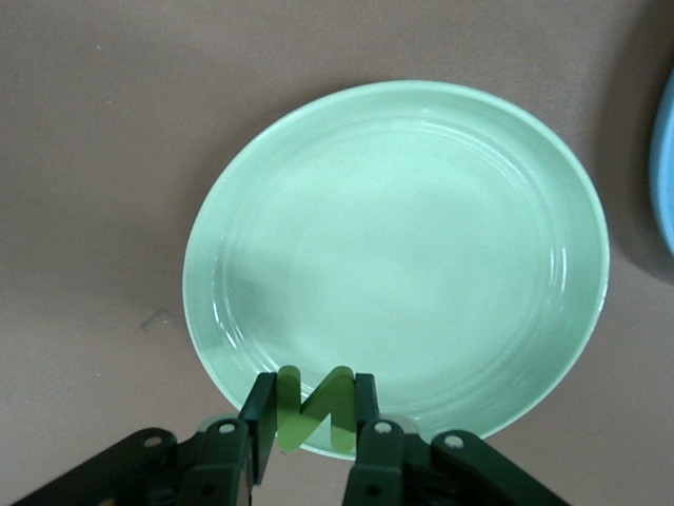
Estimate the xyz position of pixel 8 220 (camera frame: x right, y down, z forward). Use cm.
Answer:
(-16.0, -1.8, 19.6)

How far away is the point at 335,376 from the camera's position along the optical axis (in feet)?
0.493

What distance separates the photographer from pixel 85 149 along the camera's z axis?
185 millimetres

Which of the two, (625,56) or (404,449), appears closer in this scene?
(404,449)

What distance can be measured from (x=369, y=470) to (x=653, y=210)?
20.6 cm

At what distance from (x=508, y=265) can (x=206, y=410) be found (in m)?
0.193

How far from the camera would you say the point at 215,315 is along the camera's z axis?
0.200m

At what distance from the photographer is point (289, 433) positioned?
0.156m

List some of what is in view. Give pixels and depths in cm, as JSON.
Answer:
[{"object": "green plate", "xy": [421, 242], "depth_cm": 20.6}]

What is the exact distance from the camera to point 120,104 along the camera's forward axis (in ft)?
0.585

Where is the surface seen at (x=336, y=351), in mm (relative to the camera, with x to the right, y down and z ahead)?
(-2, 52, 228)

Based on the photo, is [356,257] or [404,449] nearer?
[404,449]

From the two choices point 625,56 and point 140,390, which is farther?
point 140,390

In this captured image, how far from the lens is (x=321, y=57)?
0.174 meters

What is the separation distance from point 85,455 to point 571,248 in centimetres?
30.8

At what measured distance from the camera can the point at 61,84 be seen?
0.571 ft

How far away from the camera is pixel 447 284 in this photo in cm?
21.5

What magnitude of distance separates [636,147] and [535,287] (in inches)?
3.22
